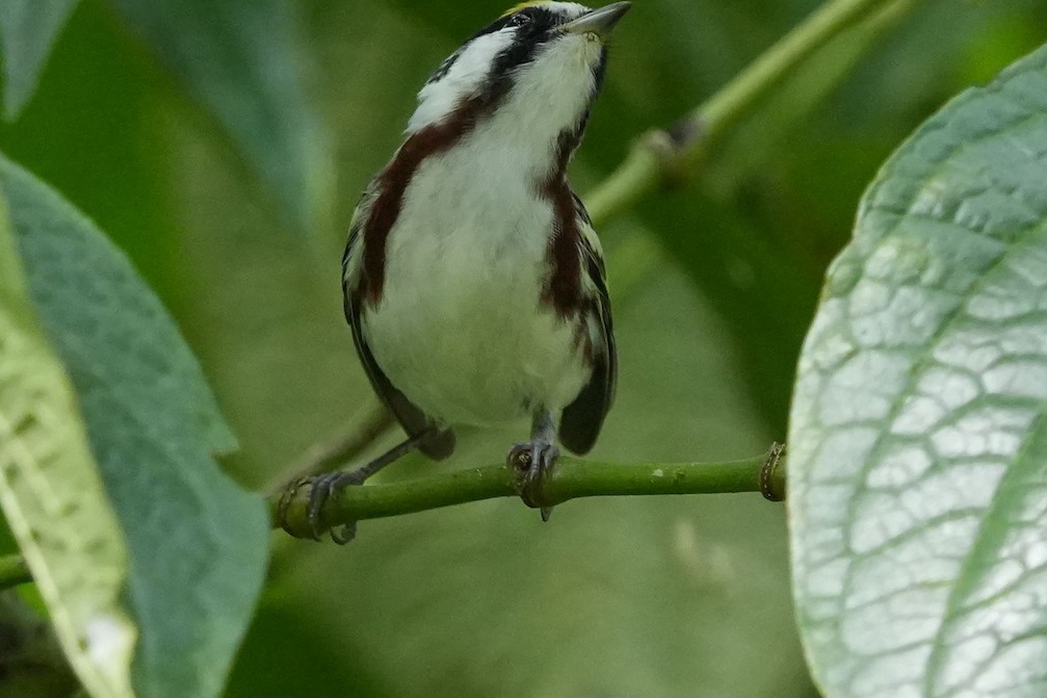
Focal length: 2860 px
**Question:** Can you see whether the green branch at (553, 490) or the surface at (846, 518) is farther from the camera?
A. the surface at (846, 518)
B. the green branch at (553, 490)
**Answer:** B.

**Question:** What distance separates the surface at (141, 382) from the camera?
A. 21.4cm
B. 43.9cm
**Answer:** B.

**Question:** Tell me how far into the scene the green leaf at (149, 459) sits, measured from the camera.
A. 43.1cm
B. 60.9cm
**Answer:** A.

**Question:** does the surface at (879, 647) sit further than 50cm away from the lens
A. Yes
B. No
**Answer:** B.

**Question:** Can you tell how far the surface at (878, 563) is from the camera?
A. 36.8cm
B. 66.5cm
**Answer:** A.

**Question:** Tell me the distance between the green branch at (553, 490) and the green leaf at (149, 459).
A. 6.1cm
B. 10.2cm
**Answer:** A.

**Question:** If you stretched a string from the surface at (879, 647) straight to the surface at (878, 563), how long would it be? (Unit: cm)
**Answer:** 1.1cm.

